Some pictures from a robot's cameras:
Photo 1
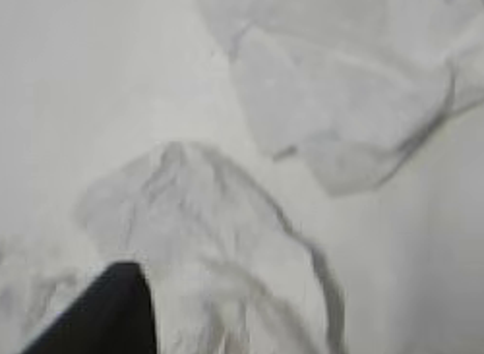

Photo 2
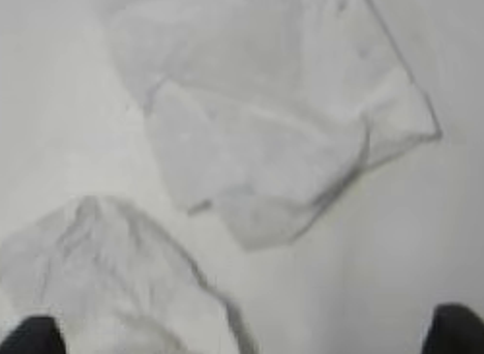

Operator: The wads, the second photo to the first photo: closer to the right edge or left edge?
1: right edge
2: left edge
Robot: 1: right edge
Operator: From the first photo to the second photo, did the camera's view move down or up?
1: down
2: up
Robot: 2: up
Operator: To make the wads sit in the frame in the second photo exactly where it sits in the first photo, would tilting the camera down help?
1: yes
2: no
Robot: 1: yes
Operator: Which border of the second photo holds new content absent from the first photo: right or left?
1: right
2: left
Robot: 1: right
